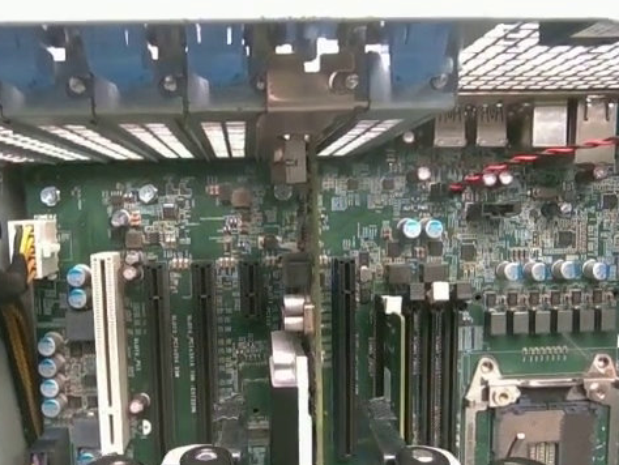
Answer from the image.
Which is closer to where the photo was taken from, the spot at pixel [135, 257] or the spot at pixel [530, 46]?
the spot at pixel [530, 46]
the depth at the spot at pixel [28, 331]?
20.6 centimeters
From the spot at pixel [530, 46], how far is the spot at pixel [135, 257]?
16.0 centimeters
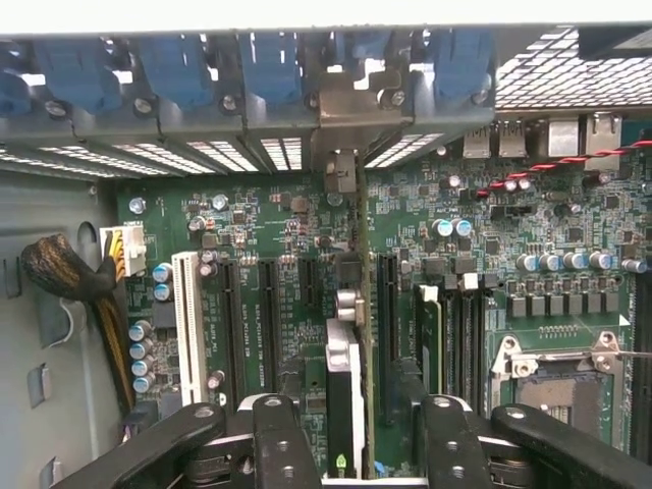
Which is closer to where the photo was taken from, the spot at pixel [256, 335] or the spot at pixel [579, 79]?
the spot at pixel [579, 79]
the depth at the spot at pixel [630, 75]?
13.4 centimeters
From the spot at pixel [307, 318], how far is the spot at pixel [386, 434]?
7.9 centimeters
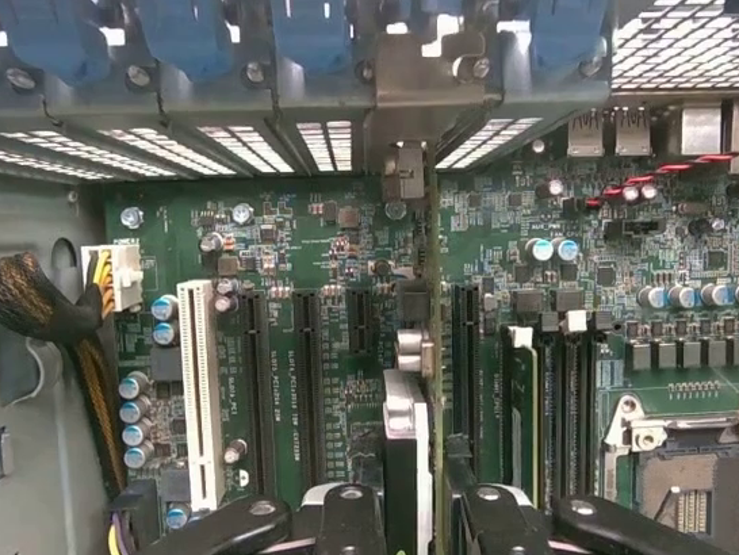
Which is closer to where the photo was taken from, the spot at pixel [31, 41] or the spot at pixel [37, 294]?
the spot at pixel [31, 41]
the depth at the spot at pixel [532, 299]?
20.4 centimeters
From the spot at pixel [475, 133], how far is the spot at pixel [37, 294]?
12.0 centimeters
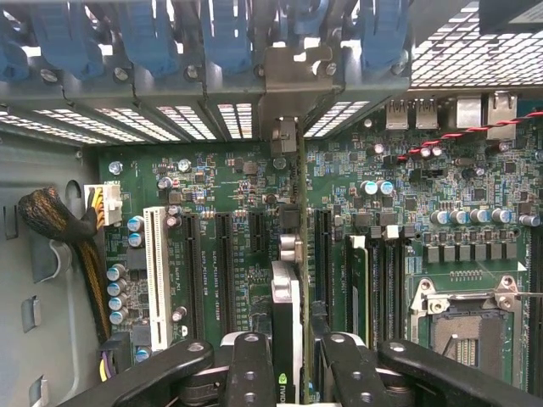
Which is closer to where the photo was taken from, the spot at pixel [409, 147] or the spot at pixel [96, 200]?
the spot at pixel [96, 200]
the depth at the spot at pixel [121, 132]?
16.0 centimeters
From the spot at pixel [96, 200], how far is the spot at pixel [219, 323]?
10.4 centimeters
